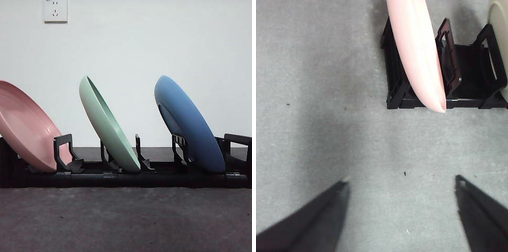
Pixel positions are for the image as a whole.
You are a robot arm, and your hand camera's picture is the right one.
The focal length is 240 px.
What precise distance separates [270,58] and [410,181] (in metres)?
0.257

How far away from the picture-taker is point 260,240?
2.95 inches

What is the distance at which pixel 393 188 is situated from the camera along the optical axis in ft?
1.042

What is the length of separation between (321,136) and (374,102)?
0.293 ft

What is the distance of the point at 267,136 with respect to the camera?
1.010 ft

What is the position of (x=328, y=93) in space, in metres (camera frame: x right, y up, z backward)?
(-0.075, 0.045, -0.344)

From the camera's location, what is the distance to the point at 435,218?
1.035 ft

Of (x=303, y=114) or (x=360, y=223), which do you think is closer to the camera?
(x=360, y=223)

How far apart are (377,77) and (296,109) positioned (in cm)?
12.5

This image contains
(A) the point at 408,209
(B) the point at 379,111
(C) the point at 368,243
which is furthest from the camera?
(B) the point at 379,111

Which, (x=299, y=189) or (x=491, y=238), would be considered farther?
(x=299, y=189)

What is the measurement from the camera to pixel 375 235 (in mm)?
294

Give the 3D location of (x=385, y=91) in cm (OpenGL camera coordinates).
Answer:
(0.6, 5.3, -36.5)

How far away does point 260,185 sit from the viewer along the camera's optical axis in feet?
0.945

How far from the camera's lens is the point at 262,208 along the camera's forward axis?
11.04 inches

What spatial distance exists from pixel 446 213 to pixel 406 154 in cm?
9.7

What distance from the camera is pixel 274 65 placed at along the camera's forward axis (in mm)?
341

